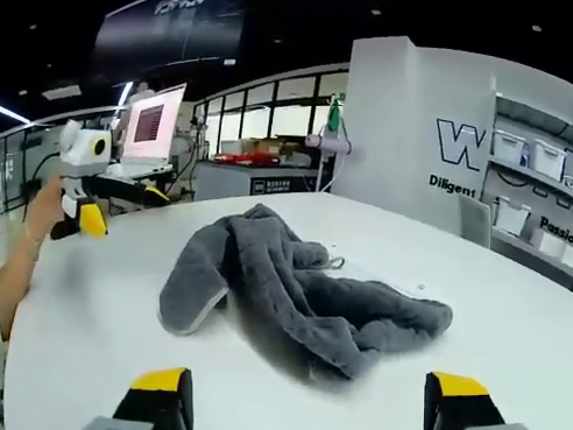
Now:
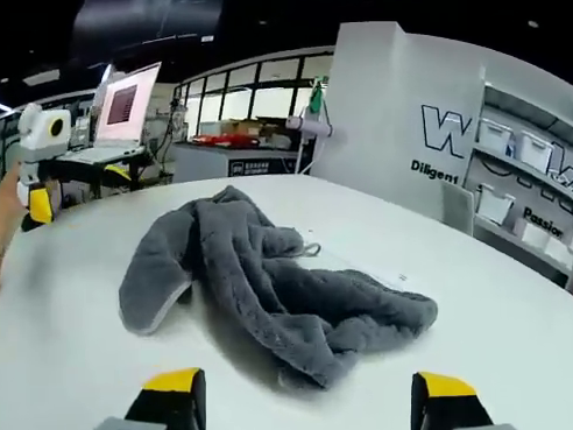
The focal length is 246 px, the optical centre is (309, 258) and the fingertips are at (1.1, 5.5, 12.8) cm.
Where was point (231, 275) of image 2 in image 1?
[268, 281]
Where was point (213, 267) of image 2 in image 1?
[252, 274]
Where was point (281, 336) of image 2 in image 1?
[313, 332]
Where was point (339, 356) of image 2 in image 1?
[364, 352]
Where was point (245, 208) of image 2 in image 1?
[275, 223]
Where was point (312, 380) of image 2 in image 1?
[340, 372]
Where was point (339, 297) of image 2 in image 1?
[363, 303]
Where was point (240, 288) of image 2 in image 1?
[277, 291]
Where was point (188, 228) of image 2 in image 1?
[224, 241]
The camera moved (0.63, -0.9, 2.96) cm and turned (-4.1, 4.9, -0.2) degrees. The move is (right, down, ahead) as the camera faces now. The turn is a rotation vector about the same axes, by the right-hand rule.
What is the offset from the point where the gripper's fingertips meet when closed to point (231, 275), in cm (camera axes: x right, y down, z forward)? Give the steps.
In image 1: (268, 281)
Lens distortion: too large to triangulate
Depth by eye: about 19.7 cm
Right of the camera: about -6.5 cm
Down from the camera: about 1.4 cm
From the fingertips = (right, down, depth) - fingertips = (-6.5, 1.4, 19.7) - (1.1, 5.5, 12.8) = (-7.6, -4.1, 6.9) cm
Between the fingers? no
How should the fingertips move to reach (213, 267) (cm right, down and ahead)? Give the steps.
In image 1: (252, 274)
Lens distortion: too large to triangulate
Depth by eye: about 20.4 cm
Right of the camera: about -8.4 cm
Down from the camera: about 0.8 cm
From the fingertips = (right, down, depth) - fingertips = (-8.4, 0.8, 20.4) - (1.1, 5.5, 12.8) = (-9.5, -4.7, 7.6) cm
Between the fingers? no
